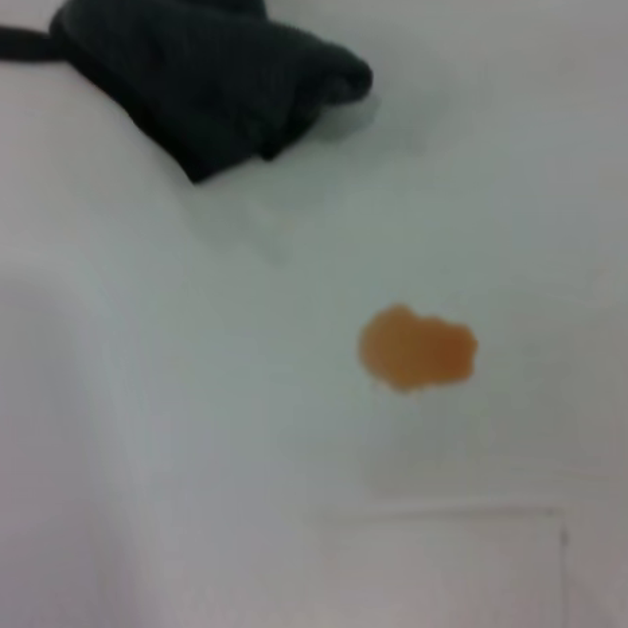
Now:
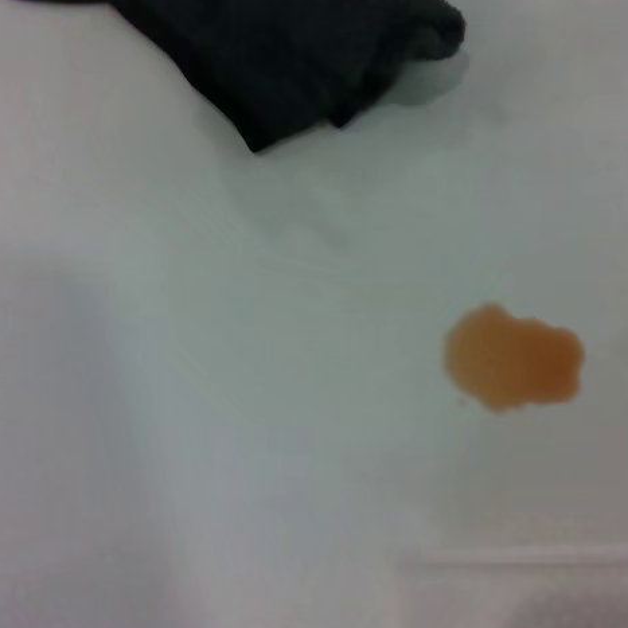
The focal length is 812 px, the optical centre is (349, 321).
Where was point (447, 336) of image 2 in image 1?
[361, 333]
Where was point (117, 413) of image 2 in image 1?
[79, 406]
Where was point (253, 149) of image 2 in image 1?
[193, 181]
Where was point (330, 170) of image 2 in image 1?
[261, 196]
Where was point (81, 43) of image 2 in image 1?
[45, 95]
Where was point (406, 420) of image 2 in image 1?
[327, 403]
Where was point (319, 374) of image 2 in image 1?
[252, 367]
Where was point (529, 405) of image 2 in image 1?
[430, 387]
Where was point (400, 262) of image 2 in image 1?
[321, 272]
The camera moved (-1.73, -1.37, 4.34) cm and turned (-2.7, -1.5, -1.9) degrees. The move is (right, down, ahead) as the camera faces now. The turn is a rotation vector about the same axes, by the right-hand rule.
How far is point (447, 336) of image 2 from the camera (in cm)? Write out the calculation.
Same point in image 1: (361, 333)
Lens distortion: small
With the camera's turn undone = (361, 333) rotated by (2.7, 1.5, 1.9) degrees = (383, 295)
Shift in x = 383 - 447 = -64 px
Pixels from centre = 383 - 349 = 34 px
Depth = (focal length * move right - pixels from centre * move ahead) / shift = (812 * (-1.73) - 34 * 4.34) / (-64) = (-1404.76 - 147.56) / (-64) = -1552.32 / (-64) = 24.3 cm
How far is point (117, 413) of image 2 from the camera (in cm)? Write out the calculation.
Same point in image 1: (79, 406)
Lens distortion: small
With the camera's turn undone = (79, 406) rotated by (2.7, 1.5, 1.9) degrees = (101, 358)
Shift in y = 358 - 413 = -55 px
Pixels from centre = 358 - 321 = 37 px
Depth = (focal length * move down - pixels from centre * move ahead) / shift = (812 * (-1.37) - 37 * 4.34) / (-55) = (-1112.44 - 160.58) / (-55) = -1273.02 / (-55) = 23.1 cm
